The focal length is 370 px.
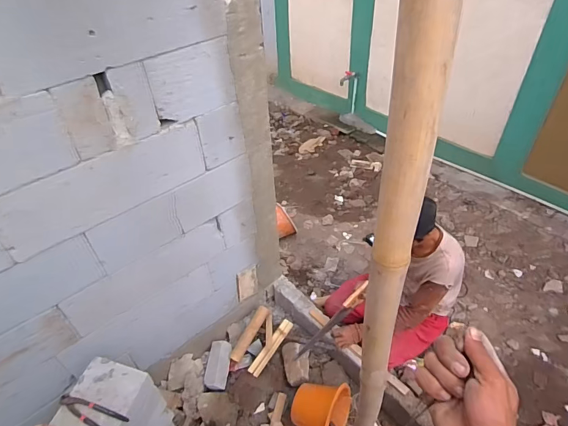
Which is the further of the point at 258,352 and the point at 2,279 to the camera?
the point at 258,352

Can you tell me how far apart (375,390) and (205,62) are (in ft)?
3.186

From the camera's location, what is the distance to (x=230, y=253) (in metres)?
1.539

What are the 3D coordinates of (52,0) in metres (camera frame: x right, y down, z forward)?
(-0.475, -0.435, 0.743)

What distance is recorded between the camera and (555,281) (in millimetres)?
2179

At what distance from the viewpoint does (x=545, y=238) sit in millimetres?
2413

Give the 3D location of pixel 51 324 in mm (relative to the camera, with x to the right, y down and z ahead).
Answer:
(-719, 346, 1116)

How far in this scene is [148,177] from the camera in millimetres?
1098

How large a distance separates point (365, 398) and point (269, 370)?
81.0 centimetres

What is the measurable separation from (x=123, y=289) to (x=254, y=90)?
2.614 feet

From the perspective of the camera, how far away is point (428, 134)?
45.2 cm

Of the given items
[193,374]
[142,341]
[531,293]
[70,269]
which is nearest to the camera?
[70,269]

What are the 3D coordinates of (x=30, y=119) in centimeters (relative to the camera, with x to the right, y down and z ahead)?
(-57.7, -21.2, 82.2)

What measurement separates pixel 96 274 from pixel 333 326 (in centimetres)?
101.1

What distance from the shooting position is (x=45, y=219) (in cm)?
95.1

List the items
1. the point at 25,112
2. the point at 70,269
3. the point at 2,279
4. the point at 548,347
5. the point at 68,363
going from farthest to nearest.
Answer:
the point at 548,347 → the point at 68,363 → the point at 70,269 → the point at 2,279 → the point at 25,112

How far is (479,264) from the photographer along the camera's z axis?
2.319 metres

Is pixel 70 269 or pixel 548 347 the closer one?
pixel 70 269

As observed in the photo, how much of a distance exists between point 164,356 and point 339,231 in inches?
56.43

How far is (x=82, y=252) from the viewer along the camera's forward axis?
3.504ft

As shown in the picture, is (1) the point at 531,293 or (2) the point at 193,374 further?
(1) the point at 531,293

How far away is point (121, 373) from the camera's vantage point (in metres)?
1.121

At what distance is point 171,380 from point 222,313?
0.367 meters
